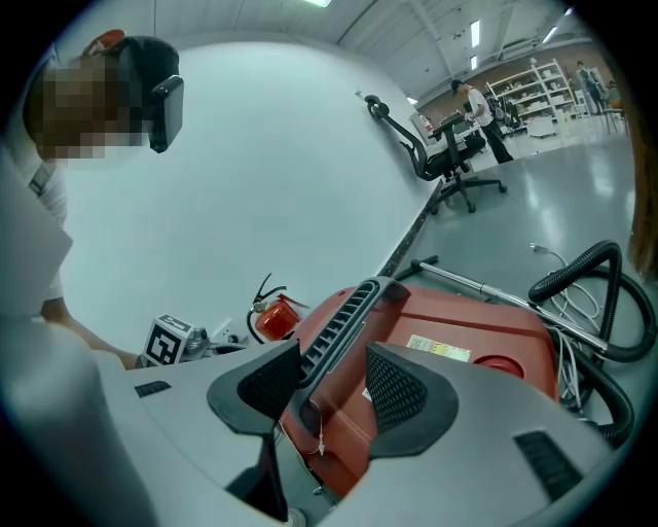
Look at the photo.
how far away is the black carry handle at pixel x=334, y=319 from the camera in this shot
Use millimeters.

Depth: 115 mm.

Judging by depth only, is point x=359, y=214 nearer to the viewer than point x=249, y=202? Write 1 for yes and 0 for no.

0

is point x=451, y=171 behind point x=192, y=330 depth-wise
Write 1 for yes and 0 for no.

1

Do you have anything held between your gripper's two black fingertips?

No, the fingertips are spread apart with nothing clearly held between them.

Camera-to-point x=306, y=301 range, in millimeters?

About 620 mm from the camera.

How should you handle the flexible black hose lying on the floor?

Lift it gently without kinking it, and keep it clear of the pale cord tangled beside it.

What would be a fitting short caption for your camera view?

Gripper near a red vacuum cleaner

